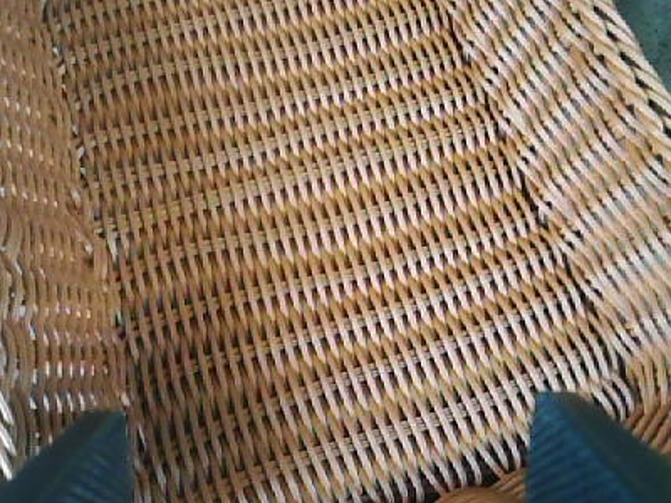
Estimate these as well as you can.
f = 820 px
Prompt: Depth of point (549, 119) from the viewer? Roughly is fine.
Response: Approximately 31 cm.

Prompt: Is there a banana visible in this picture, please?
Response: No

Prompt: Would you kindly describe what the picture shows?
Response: The picture looks down into an empty brown wicker basket, with two dark gripper fingertips at the lower corners.

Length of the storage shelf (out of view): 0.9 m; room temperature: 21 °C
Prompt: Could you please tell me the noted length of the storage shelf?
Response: 0.9 m

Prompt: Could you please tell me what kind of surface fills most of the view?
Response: A woven, wicker-like surface

